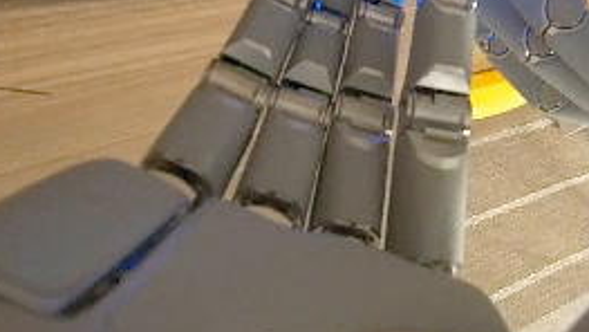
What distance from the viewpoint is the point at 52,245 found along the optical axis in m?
0.070

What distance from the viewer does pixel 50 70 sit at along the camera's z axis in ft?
0.539

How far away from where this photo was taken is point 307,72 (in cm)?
10.9

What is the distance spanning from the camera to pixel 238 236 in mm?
73

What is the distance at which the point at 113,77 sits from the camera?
177mm

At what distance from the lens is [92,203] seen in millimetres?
75

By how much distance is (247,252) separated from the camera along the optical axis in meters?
0.071

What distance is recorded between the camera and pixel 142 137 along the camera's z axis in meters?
0.230

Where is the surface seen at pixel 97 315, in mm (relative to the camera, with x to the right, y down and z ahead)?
(-21, 15, 64)

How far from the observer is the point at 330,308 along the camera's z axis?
67 mm

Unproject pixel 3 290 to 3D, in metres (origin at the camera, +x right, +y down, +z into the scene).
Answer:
(-0.031, 0.012, 0.065)
